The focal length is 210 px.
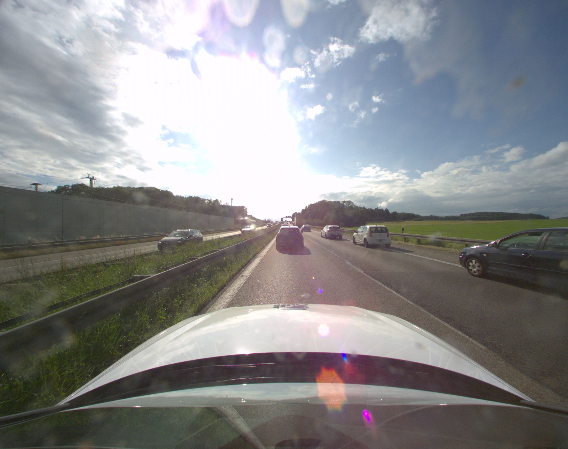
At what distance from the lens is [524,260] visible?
4.87 metres

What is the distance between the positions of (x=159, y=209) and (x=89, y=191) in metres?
23.6

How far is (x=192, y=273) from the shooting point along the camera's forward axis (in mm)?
5111

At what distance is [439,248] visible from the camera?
12353 mm

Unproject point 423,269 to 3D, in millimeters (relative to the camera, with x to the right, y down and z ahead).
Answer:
(4509, 1510, 7068)

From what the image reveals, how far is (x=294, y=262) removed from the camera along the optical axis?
8.52 meters

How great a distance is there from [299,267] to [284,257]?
2.59m

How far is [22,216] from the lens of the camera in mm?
20080

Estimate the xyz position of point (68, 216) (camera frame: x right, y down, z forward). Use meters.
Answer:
(-25.20, -0.82, 24.39)

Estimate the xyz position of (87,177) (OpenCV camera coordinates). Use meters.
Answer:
(-46.81, -10.56, 49.64)

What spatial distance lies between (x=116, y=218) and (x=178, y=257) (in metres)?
34.2

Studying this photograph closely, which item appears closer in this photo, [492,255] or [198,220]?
[492,255]

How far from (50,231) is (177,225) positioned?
26.0m

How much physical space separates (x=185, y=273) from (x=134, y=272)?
1.08 m

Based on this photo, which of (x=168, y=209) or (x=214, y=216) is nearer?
(x=168, y=209)

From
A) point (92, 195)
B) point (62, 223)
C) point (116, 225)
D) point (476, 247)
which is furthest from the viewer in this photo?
point (92, 195)

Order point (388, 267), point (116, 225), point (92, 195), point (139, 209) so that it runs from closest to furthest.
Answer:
point (388, 267), point (116, 225), point (139, 209), point (92, 195)

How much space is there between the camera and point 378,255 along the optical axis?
1042 cm

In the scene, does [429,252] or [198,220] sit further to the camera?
[198,220]

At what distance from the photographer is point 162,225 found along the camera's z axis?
141ft

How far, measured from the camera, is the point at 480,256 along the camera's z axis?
596cm

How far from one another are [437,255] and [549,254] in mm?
5926

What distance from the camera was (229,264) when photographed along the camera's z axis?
7304 millimetres
